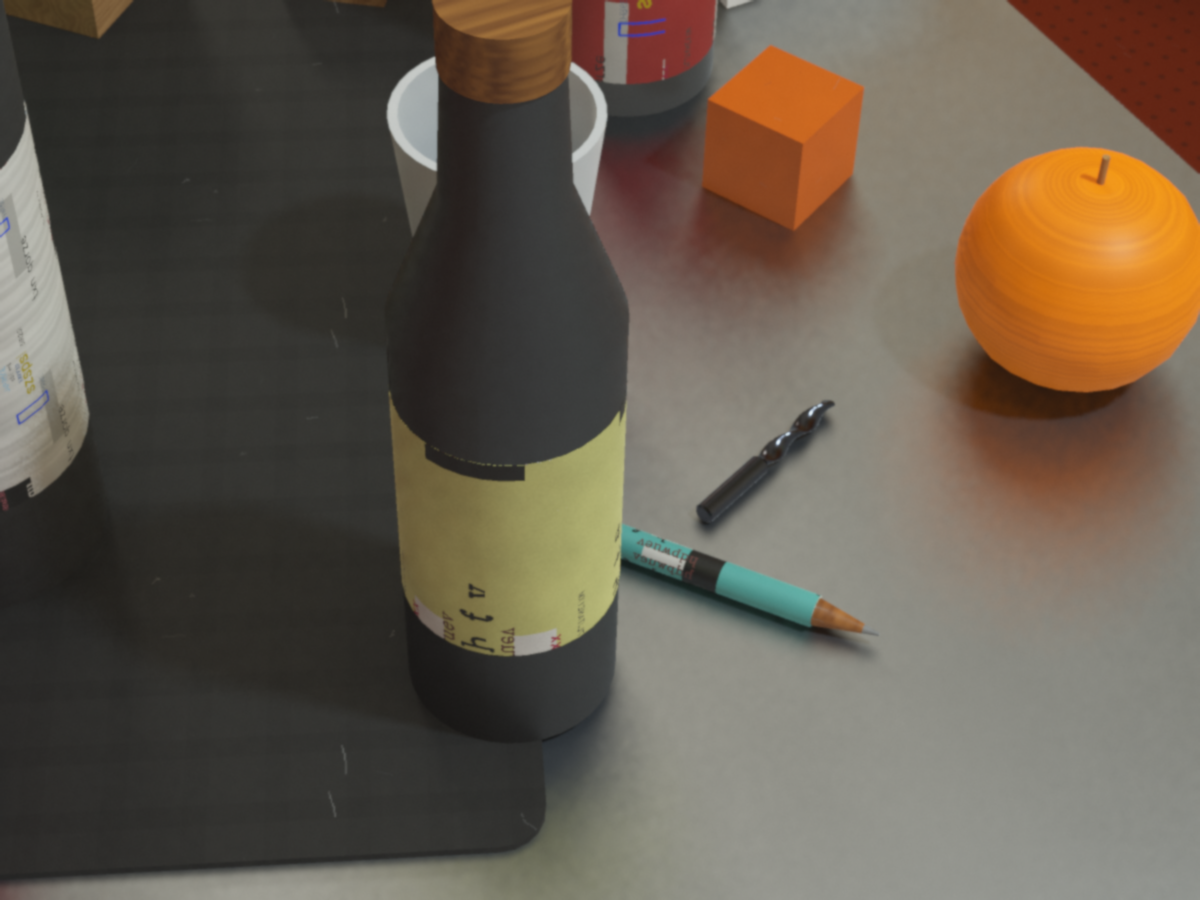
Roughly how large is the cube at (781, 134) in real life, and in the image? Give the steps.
Actual span: about 5.4 cm
Endpoints: (748, 207), (813, 64)
Apparent span = sqrt((813 - 748)^2 + (207 - 64)^2) = 157 px
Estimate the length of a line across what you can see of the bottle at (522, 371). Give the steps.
Actual span: about 5.8 cm
Endpoints: (388, 371), (626, 371)
Apparent span = 626 - 388 = 238 px
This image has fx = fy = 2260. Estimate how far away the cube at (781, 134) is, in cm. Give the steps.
Depth = focal length * actual span / apparent span = 2260 * 5.4 / 157 = 77.7 cm
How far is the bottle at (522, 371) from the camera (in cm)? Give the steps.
Depth = focal length * actual span / apparent span = 2260 * 5.8 / 238 = 55.1 cm
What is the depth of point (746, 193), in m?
0.790
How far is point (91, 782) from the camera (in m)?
0.621
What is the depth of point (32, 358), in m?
0.610
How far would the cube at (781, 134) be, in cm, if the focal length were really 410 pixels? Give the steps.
Depth = focal length * actual span / apparent span = 410 * 5.4 / 157 = 14.1 cm
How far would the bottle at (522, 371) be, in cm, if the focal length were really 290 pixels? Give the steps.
Depth = focal length * actual span / apparent span = 290 * 5.8 / 238 = 7.1 cm
